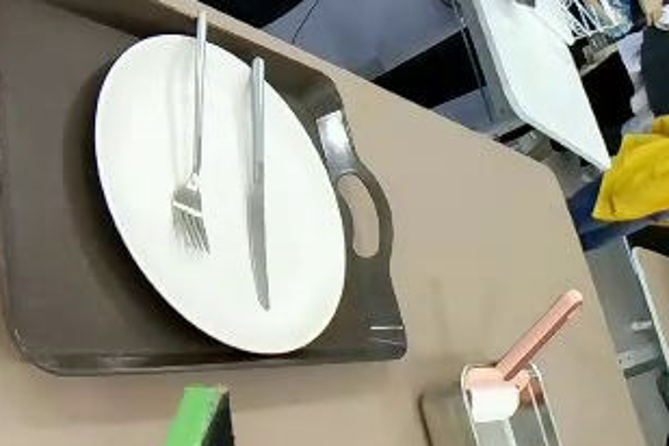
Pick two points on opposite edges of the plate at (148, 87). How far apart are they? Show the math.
True size ≈ 25.0 cm
Opposite edges: (143, 41), (296, 347)
Size in the image = √((296 − 143)² + (347 − 41)²) = 342 px
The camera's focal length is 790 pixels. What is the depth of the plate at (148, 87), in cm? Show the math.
Distance = focal length × true size ÷ size in the image = 790 × 25.0 ÷ 342 = 57.7 cm
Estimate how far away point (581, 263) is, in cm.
129.2
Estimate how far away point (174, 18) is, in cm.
57.7
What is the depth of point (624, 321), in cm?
219.5
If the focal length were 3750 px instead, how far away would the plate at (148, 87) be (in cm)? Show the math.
Distance = focal length × true size ÷ size in the image = 3750 × 25.0 ÷ 342 = 274.1 cm
